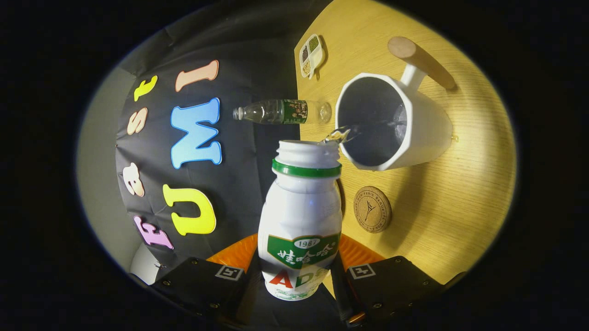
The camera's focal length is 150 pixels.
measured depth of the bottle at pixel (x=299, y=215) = 8 cm
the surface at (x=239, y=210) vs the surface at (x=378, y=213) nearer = The surface at (x=378, y=213)
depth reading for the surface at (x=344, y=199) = 31 cm
